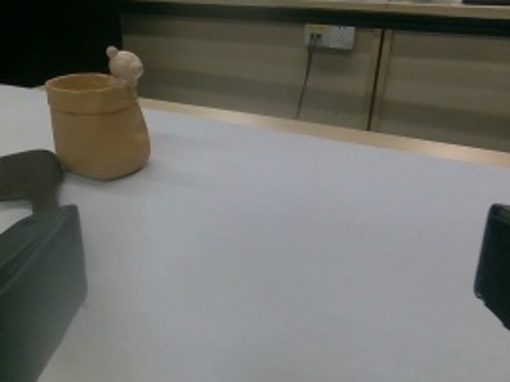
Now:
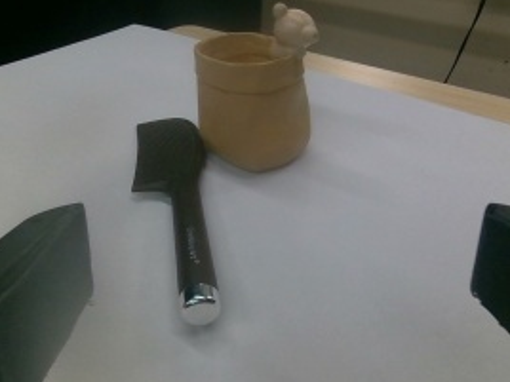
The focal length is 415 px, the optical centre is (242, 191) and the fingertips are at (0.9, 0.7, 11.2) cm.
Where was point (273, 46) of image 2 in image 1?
[111, 80]
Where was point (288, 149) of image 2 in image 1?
[131, 158]
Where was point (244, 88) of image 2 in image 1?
[89, 110]
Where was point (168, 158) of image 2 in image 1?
[28, 176]
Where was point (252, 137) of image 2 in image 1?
[100, 150]
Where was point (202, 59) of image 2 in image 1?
[53, 91]
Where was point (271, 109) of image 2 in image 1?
[113, 125]
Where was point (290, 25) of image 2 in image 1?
[120, 62]
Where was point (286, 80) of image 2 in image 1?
[123, 103]
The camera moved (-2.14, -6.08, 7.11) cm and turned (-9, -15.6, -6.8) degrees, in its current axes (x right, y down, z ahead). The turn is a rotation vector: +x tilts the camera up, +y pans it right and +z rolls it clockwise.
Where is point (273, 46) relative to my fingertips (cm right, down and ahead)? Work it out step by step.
Match in image 1: (111, 80)
Lens distortion: small
Corrected for the turn = (111, 80) rotated by (9, 15.6, 6.8) degrees = (242, 4)
Shift in y = 4 - 46 = -42 px
Pixels from centre = 4 - 191 = -187 px
Depth = (focal length * move down - pixels from centre * move ahead) / shift = (415 * (-6.08) - (-187) * 7.11) / (-42) = (-2523.2 - (-1329.57)) / (-42) = -1193.63 / (-42) = 28.4 cm
Right of the camera = (x - centre x) * depth / focal length = (273 - 242) * 28.4 / 415 = 2.1 cm
Down from the camera = (y - centre y) * depth / focal length = (46 - 191) * 28.4 / 415 = -9.9 cm
From the fingertips = (right, down, depth) - fingertips = (2.1, -9.9, 28.4) - (0.9, 0.7, 11.2) = (1.2, -10.6, 17.2) cm
Would the fingertips close on that exact spot? no
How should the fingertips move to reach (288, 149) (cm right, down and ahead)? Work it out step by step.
Match in image 1: (131, 158)
Lens distortion: small
Corrected for the turn = (131, 158) rotated by (9, 15.6, 6.8) degrees = (254, 87)
Shift in y = 87 - 149 = -62 px
Pixels from centre = 87 - 191 = -104 px
Depth = (focal length * move down - pixels from centre * move ahead) / shift = (415 * (-6.08) - (-104) * 7.11) / (-62) = (-2523.2 - (-739.44)) / (-62) = -1783.76 / (-62) = 28.8 cm
Right of the camera = (x - centre x) * depth / focal length = (288 - 242) * 28.8 / 415 = 3.2 cm
Down from the camera = (y - centre y) * depth / focal length = (149 - 191) * 28.8 / 415 = -2.9 cm
From the fingertips = (right, down, depth) - fingertips = (3.2, -2.9, 28.8) - (0.9, 0.7, 11.2) = (2.3, -3.6, 17.6) cm
Would the fingertips close on that exact spot? no
